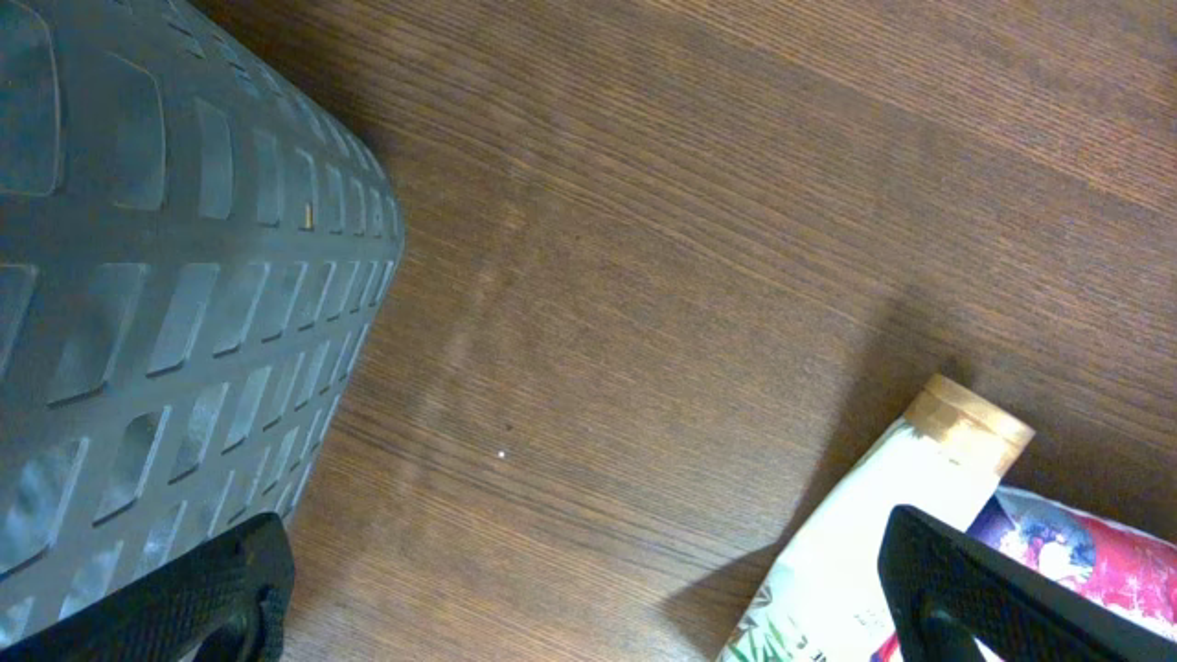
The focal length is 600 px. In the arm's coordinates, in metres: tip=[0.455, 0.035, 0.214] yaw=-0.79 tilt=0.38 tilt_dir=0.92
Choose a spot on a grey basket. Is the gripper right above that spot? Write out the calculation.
Grey basket: pixel (203, 232)
Where the gripper would land: (611, 363)
Offset right in the picture ≈ -0.083 m
Offset up in the picture ≈ 0.051 m
Picture right, in the arm's axes = (cos(yaw), sin(yaw)) = (cos(-0.79), sin(-0.79)) = (0.704, -0.710)
Picture up, in the arm's axes = (-sin(yaw), cos(yaw)) = (0.710, 0.704)
Move = offset right * picture right + offset up * picture up = -0.083 * (0.704, -0.710) + 0.051 * (0.710, 0.704) = (-0.022, 0.095) m
New position = tip + move = (0.455, 0.035) + (-0.022, 0.095) = (0.433, 0.130) m
Length of the move = sqrt((-0.022)^2 + 0.095^2) = 0.098 m
Lined up (within 0.02 m)? 0.098 >= 0.02, so no
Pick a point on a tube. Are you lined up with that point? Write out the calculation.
Tube: pixel (933, 467)
Where the gripper would land: (611, 363)
Offset right in the picture ≈ 0.147 m
Offset up in the picture ≈ -0.040 m
Picture right, in the arm's axes = (cos(yaw), sin(yaw)) = (cos(-0.79), sin(-0.79)) = (0.704, -0.710)
Picture up, in the arm's axes = (-sin(yaw), cos(yaw)) = (0.710, 0.704)
Move = offset right * picture right + offset up * picture up = 0.147 * (0.704, -0.710) + (-0.040) * (0.710, 0.704) = (0.075, -0.133) m
New position = tip + move = (0.455, 0.035) + (0.075, -0.133) = (0.530, -0.098) m
Length of the move = sqrt(0.075^2 + (-0.133)^2) = 0.153 m
Lined up (within 0.02 m)? 0.153 >= 0.02, so no
